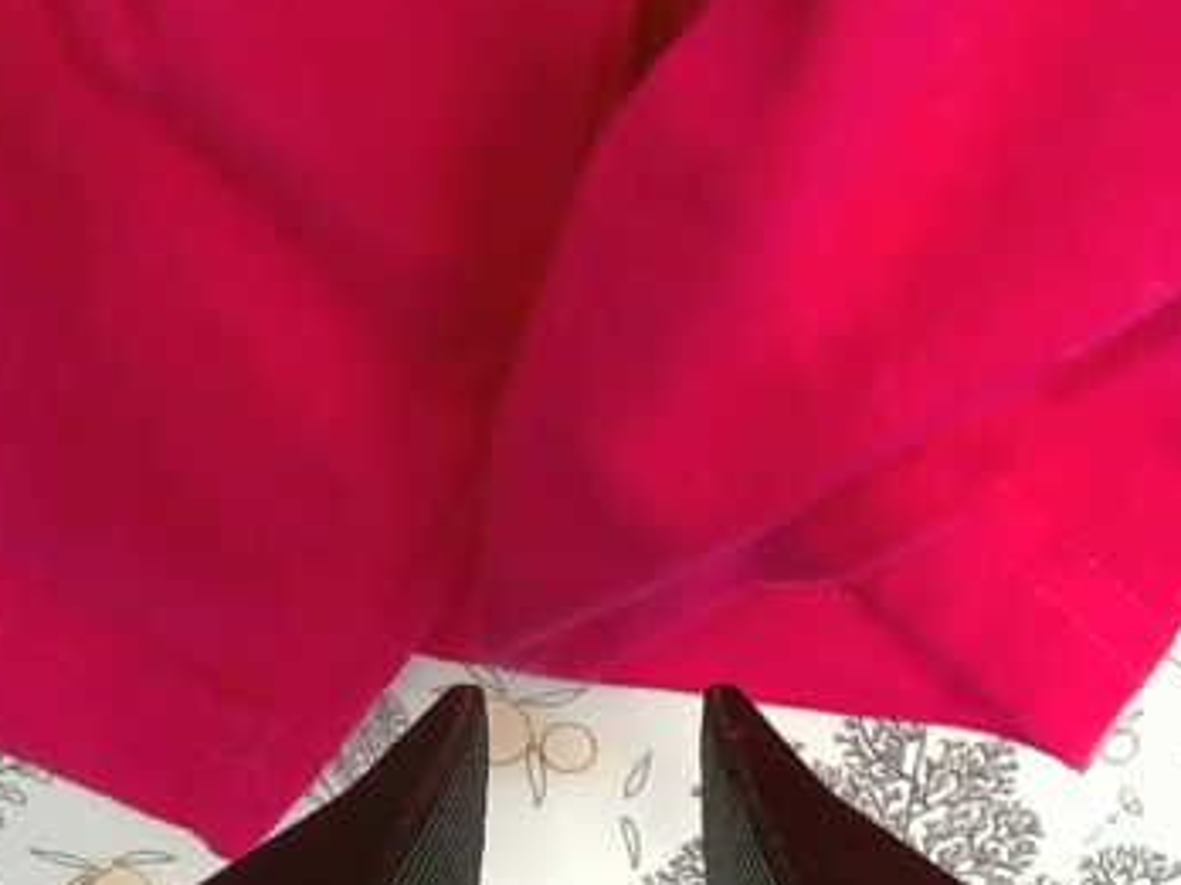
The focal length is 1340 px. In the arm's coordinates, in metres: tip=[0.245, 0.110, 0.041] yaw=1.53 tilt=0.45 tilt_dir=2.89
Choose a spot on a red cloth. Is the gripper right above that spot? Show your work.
Red cloth: at (188, 218)
Spot straight below the gripper: (579, 646)
Gap right in the image ≈ -0.040 m
Gap up in the image ≈ 0.052 m
Image right, in the arm's axes = (cos(yaw), sin(yaw)) = (cos(1.53), sin(1.53)) = (0.041, 0.999)
Image up, in the arm's axes = (-sin(yaw), cos(yaw)) = (-0.999, 0.041)
Move = gap right × image right + gap up × image up = -0.040 × (0.041, 0.999) + 0.052 × (-0.999, 0.041) = (-0.054, -0.038) m
Target = tip + move = (0.245, 0.110) + (-0.054, -0.038) = (0.191, 0.072) m
Distance to move = √((-0.054)² + (-0.038)²) = 0.066 m
Lined up (within 0.02 m)? 0.066 ≥ 0.02, so no
